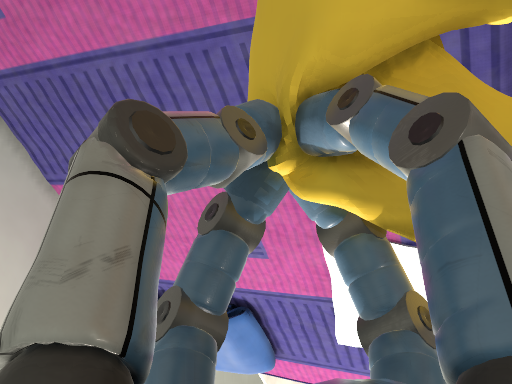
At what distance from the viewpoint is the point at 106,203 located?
0.06 metres

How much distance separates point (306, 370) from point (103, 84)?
3.649 feet

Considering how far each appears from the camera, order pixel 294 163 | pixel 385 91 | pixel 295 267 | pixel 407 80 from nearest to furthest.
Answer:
pixel 385 91 < pixel 294 163 < pixel 407 80 < pixel 295 267

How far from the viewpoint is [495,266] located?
0.05 metres

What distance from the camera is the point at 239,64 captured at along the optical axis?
0.85 metres

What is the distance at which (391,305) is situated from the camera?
0.354 ft

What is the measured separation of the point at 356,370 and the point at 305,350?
0.17m

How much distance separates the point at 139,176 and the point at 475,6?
12.0 cm

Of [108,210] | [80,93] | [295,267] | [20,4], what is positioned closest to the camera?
[108,210]

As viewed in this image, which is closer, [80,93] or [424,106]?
[424,106]

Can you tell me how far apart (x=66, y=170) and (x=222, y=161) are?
1302mm

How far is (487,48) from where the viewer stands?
0.67 m

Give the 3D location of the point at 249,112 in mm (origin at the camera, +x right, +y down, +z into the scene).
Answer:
(-2, -18, 106)

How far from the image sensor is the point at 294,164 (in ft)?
0.37

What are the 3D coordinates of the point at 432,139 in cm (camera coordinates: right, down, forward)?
(2.7, -0.8, 7.0)

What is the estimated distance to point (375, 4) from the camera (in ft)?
0.38

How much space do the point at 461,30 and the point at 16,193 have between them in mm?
1173

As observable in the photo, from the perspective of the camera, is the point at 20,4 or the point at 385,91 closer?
the point at 385,91

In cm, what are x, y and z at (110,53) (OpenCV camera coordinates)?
(-30.1, -28.7, 94.8)

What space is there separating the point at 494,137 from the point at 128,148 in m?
0.06

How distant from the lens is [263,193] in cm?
11.9

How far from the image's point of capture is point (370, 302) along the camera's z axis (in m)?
0.11
